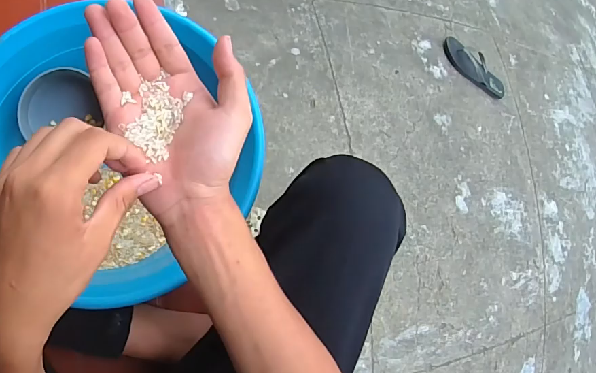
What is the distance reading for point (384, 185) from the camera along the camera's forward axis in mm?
418

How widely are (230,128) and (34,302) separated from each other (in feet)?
0.58

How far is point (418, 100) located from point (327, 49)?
29.0cm

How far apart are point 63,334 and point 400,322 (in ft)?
2.63

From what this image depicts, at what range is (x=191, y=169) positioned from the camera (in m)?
0.28

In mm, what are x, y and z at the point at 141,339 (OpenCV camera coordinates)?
(-190, 189, 465)

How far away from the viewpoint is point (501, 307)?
1156 millimetres

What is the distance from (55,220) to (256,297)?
162 millimetres

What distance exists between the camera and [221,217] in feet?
0.99

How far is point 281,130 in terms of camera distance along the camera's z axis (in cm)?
97.1

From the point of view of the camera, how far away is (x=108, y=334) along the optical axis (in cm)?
44.1

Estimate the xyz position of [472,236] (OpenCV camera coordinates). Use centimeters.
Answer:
(51.6, 11.4, 113.7)

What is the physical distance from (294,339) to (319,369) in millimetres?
37

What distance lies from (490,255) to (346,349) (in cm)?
94.7

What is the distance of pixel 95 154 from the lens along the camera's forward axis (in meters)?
0.23

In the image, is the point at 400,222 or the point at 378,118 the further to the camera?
the point at 378,118

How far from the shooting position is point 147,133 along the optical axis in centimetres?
29.6

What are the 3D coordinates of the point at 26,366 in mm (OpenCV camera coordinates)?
(-170, 114, 208)

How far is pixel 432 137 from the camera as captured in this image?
1.14 metres
